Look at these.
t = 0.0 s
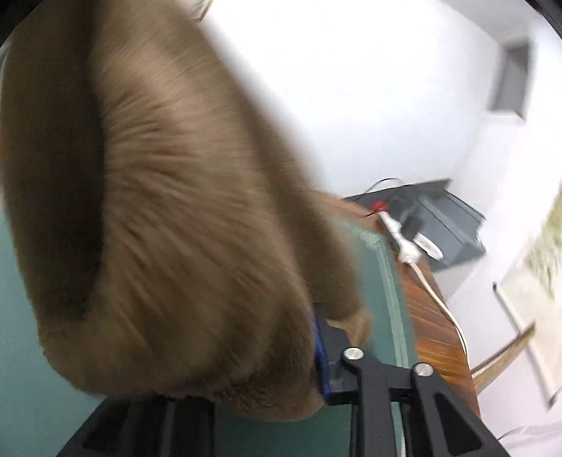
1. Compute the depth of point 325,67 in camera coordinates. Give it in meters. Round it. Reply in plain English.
About 1.7 metres from the camera.
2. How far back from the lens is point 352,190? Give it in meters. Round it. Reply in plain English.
Estimated at 2.1 metres.
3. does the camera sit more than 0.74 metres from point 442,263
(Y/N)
Y.
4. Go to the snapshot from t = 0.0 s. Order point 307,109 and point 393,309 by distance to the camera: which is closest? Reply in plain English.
Going with point 393,309.
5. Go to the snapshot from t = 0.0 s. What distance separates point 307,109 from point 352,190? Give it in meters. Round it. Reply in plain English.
Estimated: 0.8 metres.
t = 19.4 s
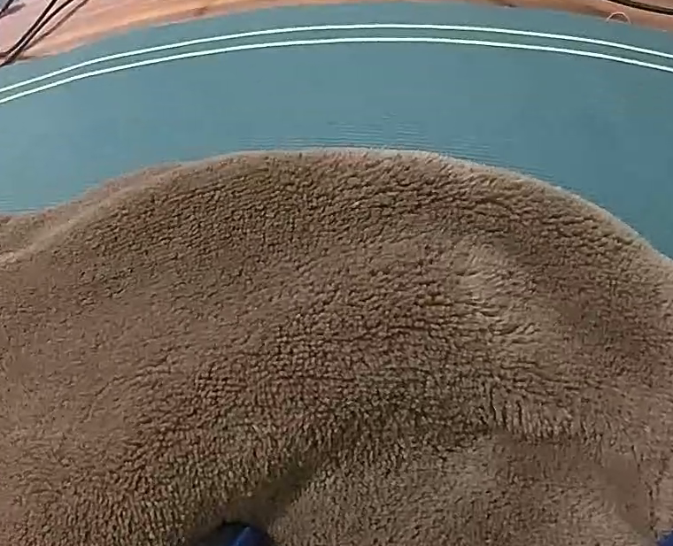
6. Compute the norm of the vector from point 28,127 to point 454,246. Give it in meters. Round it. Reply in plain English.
Just about 0.3 metres.
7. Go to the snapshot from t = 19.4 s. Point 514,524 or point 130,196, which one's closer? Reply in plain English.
Point 514,524, it seems.
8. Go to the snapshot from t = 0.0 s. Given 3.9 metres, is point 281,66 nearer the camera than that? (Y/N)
Y.
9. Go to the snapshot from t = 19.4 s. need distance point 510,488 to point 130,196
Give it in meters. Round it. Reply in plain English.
About 0.1 metres.
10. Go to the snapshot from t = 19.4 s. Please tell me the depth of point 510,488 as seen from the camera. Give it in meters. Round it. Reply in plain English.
The camera is 0.1 metres from point 510,488.
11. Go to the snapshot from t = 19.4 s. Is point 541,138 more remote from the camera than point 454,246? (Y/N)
Y.
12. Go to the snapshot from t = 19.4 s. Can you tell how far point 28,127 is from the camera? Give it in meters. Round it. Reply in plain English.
Depth: 0.3 metres.
